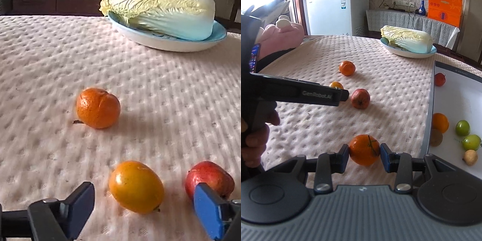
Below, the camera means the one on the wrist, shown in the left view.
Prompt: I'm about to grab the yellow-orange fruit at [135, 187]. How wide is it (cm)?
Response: 3.9

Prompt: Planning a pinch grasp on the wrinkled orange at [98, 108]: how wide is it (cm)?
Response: 4.2

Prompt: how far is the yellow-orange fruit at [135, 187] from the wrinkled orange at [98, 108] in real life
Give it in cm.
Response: 8.6

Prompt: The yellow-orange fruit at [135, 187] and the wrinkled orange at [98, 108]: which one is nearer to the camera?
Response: yellow-orange fruit

